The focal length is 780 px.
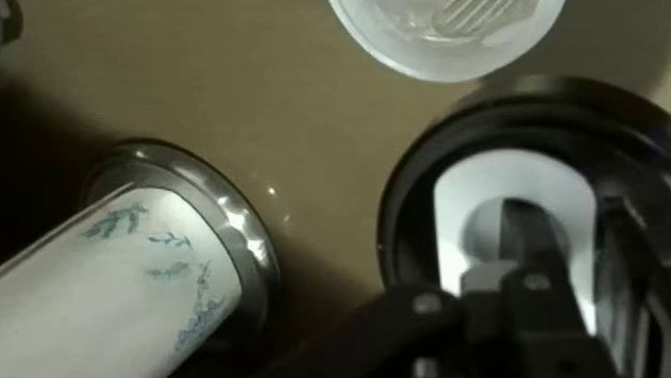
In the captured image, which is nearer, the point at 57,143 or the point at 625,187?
the point at 625,187

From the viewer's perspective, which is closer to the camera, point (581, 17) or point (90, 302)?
point (581, 17)

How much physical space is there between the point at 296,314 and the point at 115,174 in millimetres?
169

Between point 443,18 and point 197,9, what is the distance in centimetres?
24.4

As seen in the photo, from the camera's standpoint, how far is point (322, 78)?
18.92 inches

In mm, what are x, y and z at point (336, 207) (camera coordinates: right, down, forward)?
(2, 12, 529)

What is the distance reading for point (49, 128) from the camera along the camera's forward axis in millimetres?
645

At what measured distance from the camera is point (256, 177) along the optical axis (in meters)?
0.55

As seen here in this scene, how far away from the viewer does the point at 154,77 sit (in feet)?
1.82

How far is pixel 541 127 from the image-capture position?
0.555 ft

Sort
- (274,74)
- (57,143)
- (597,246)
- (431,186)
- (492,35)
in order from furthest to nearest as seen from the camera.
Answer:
(57,143) → (274,74) → (492,35) → (431,186) → (597,246)

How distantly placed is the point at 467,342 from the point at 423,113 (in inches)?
13.54

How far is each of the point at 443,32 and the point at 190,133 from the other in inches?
12.12

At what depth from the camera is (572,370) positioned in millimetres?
95

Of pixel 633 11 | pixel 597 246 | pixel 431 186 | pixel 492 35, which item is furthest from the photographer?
pixel 633 11

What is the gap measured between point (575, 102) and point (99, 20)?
453mm

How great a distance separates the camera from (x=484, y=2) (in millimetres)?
328

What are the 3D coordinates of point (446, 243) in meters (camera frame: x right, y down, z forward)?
(0.026, 0.012, 0.178)

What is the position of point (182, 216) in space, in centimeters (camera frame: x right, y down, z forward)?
(-10.6, 1.9, 56.8)

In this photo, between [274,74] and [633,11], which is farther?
[274,74]

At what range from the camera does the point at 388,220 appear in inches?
7.62

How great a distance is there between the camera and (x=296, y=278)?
58.6 centimetres

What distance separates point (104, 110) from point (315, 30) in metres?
0.21
